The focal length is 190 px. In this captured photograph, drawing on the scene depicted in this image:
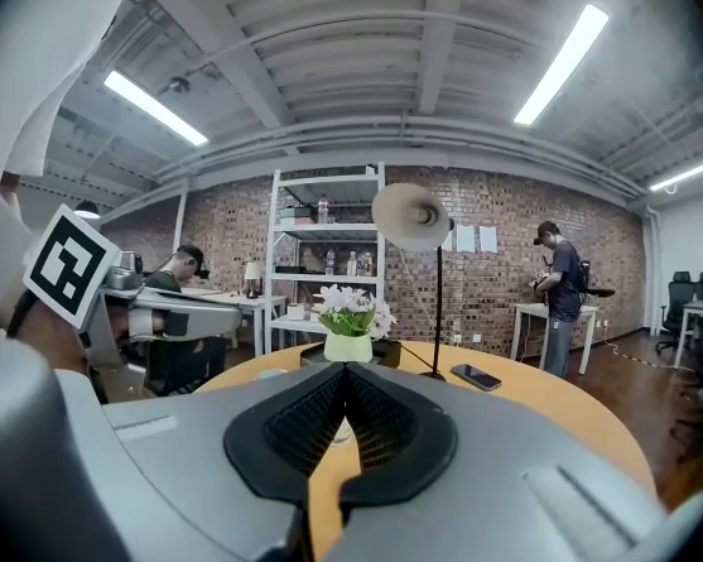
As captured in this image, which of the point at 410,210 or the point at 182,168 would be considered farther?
the point at 182,168

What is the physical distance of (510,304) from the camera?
179.6 cm

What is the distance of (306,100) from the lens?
1.572 meters

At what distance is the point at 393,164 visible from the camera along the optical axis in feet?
6.438

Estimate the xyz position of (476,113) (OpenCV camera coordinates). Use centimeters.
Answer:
(145.1, -189.3, 147.8)

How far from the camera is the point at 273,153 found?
7.095 ft

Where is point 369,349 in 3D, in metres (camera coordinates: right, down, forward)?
(0.045, 0.175, 0.472)

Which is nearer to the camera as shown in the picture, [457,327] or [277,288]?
[457,327]

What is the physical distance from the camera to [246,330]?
2.241 metres

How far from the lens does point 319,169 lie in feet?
6.926

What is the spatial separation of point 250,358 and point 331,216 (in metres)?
1.851

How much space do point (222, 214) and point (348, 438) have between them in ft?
9.847

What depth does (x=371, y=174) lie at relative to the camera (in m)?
1.399

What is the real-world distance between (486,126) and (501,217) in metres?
1.005

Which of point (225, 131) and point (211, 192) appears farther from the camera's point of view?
point (211, 192)

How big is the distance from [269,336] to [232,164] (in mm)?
2576

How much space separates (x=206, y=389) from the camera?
0.359 meters
